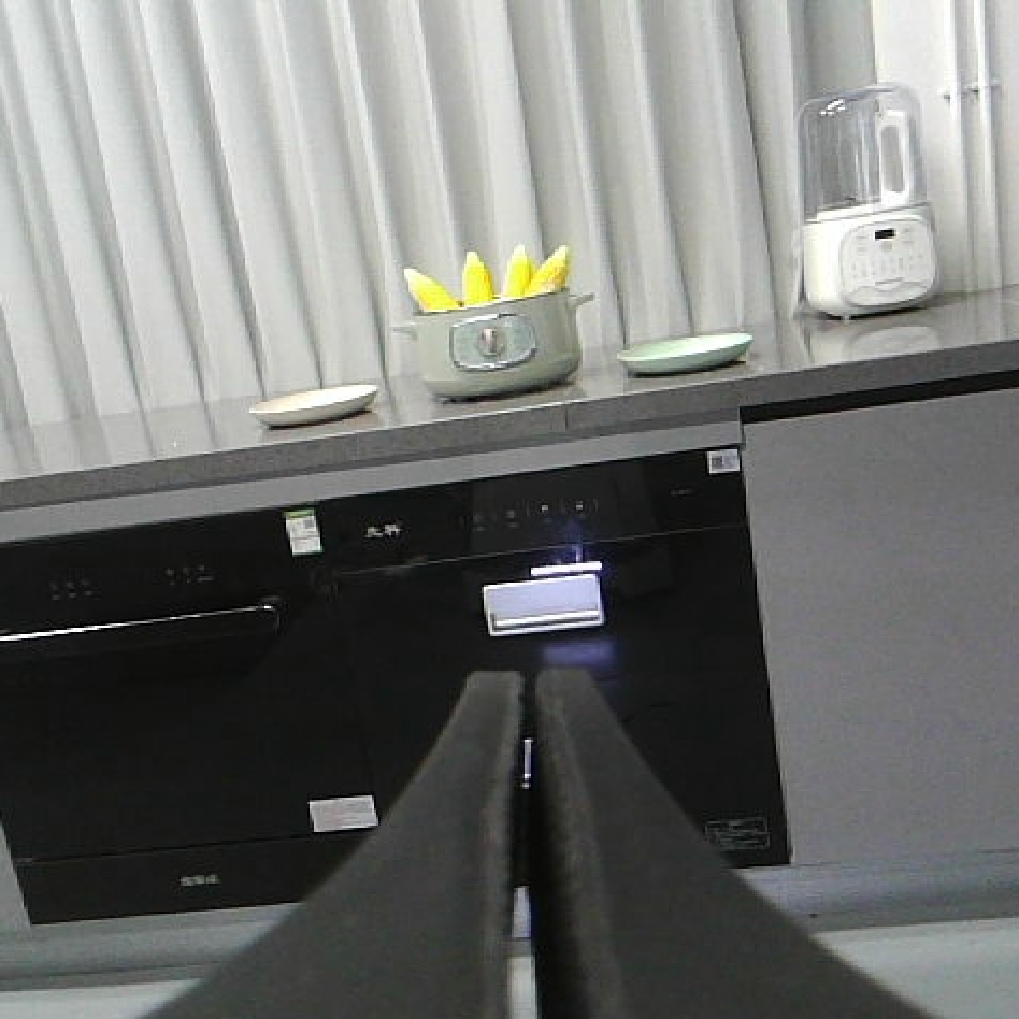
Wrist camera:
The estimated width of the white blender near [867, 216] is 0.2 metres.
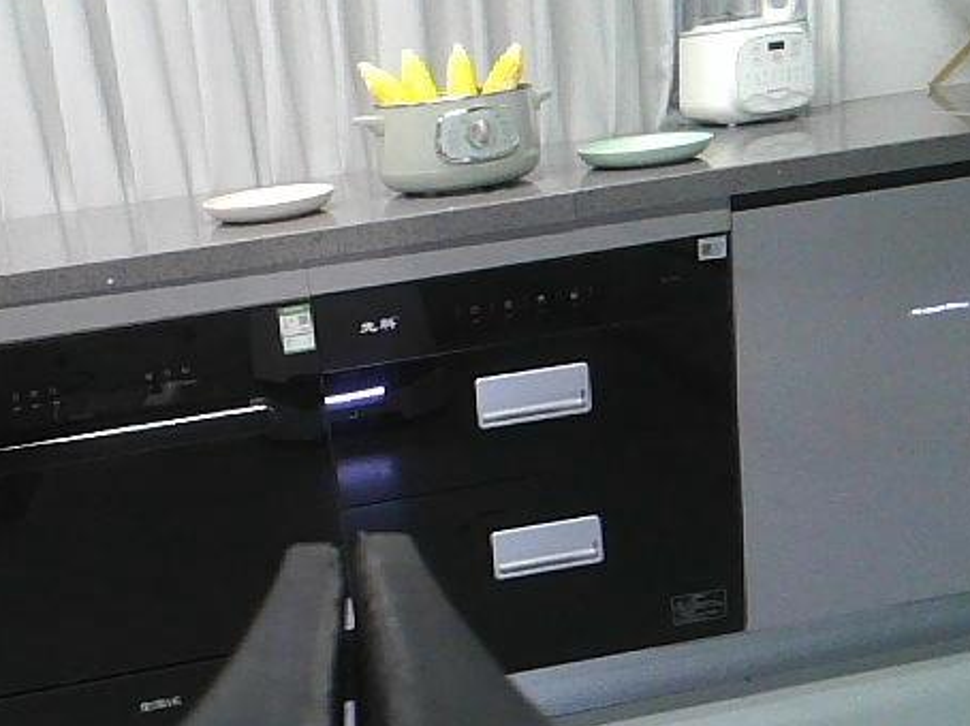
The estimated width of the black oven near [530, 419] is 0.6 metres.
